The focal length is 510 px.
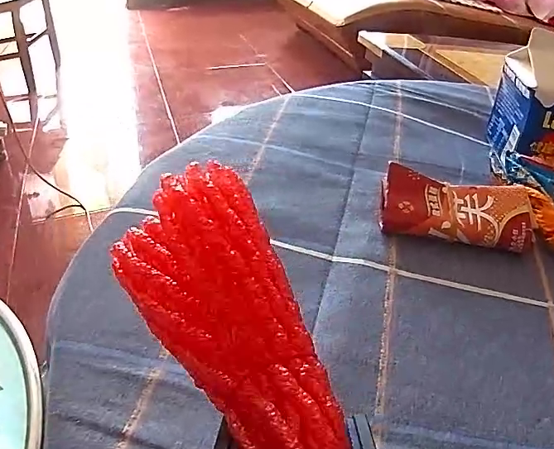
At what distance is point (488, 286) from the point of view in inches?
9.96

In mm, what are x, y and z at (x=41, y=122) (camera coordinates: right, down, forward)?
(-913, -424, 1833)

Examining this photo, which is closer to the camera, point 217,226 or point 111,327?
point 217,226

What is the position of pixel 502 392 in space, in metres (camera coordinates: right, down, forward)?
(0.098, 0.071, 0.199)

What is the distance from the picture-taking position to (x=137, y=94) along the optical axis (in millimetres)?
2018

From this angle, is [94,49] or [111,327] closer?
[111,327]

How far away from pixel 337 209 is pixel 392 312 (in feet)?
0.269

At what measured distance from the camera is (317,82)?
2.136 meters

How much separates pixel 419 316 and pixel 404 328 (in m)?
0.012

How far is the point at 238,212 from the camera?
122 mm

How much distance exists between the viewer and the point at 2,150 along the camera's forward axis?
1.529m

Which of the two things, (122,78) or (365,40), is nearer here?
(365,40)

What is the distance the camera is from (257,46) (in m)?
2.519

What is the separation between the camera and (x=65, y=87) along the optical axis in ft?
6.932

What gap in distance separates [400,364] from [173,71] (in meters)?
2.221

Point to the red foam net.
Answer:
(238, 340)

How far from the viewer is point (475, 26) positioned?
6.465 feet

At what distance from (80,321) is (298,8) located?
7.775 feet
